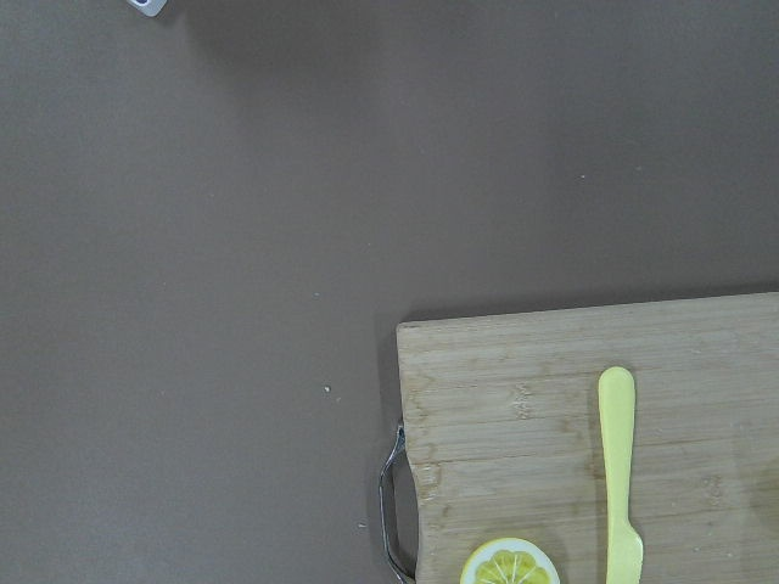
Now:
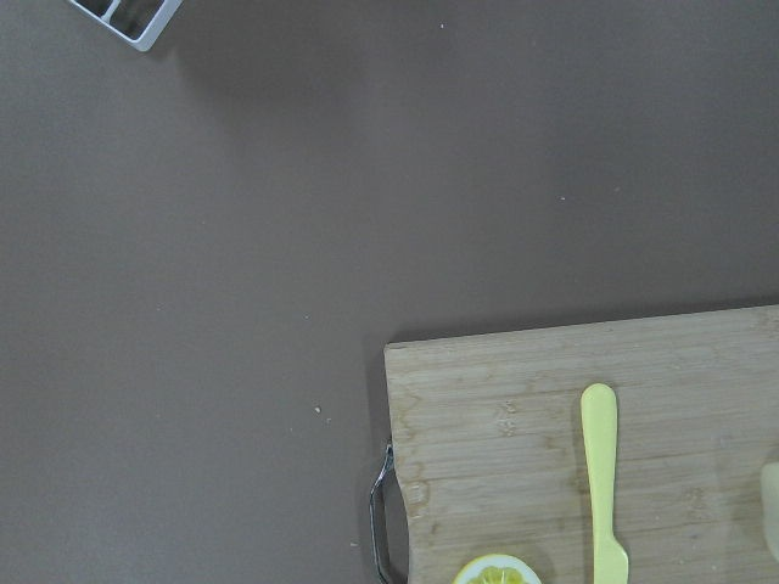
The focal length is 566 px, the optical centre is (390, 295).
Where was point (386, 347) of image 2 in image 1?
[398, 326]
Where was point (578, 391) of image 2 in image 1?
[596, 374]
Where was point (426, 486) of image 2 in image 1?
[438, 467]
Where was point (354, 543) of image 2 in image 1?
[363, 525]
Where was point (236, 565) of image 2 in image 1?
[243, 545]
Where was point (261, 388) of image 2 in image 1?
[269, 367]
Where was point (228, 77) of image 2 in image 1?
[238, 43]
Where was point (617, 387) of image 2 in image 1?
[636, 371]
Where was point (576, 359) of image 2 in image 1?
[594, 341]
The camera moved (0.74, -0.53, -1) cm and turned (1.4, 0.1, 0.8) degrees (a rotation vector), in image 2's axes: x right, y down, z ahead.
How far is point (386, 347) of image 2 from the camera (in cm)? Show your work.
Same point in image 1: (398, 326)
Lens distortion: small
Without the rotation = (398, 326) rotated by (-1.4, -0.1, -0.8) degrees = (398, 340)
Disparity in x = 398 - 386 = 12 px
Pixels from centre = 398 - 390 = 8 px
Depth = (focal length * move right - pixels from centre * move ahead) / disparity = (566 * 0.74 - 8 * (-1)) / 12 = (418.84 - (-8)) / 12 = 426.84 / 12 = 35.6 cm
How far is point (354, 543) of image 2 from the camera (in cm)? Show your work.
Same point in image 1: (363, 525)
Lens distortion: small
Without the rotation = (363, 525) rotated by (-1.4, -0.1, -0.8) degrees = (365, 542)
Disparity in x = 365 - 354 = 11 px
Pixels from centre = 365 - 390 = -25 px
Depth = (focal length * move right - pixels from centre * move ahead) / disparity = (566 * 0.74 - (-25) * (-1)) / 11 = (418.84 - 25) / 11 = 393.84 / 11 = 35.8 cm
